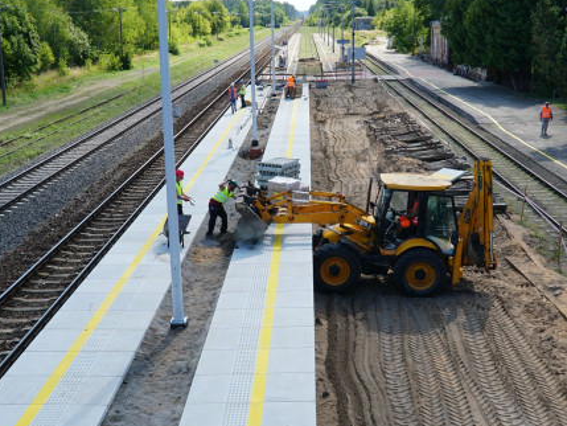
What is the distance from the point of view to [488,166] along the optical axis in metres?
14.1

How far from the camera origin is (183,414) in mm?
10013

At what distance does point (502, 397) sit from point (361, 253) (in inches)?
191

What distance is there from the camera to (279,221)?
677 inches

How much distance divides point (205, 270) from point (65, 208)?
7213 millimetres

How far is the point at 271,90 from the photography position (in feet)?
161

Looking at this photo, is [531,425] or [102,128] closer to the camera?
[531,425]

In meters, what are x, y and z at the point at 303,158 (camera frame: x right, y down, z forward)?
(0.76, -2.10, 27.00)

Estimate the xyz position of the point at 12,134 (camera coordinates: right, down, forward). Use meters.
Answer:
(-13.45, -3.90, 35.16)

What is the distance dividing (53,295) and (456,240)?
841cm

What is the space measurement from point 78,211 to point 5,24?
33840mm

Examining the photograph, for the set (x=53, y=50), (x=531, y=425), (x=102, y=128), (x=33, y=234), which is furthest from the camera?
(x=53, y=50)

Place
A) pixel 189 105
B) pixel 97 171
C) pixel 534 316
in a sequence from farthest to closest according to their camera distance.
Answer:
1. pixel 189 105
2. pixel 97 171
3. pixel 534 316

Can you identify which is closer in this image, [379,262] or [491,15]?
[379,262]

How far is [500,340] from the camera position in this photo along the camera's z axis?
12794 millimetres

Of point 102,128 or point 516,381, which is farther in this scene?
point 102,128

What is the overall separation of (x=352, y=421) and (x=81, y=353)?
4704mm

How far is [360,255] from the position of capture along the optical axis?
48.8 ft

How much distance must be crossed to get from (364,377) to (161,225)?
29.7 ft

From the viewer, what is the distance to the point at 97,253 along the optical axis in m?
16.7

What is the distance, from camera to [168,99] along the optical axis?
13.0 metres

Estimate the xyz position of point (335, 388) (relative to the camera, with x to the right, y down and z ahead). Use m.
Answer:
(0.83, 2.81, 11.27)

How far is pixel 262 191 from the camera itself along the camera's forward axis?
1775 centimetres
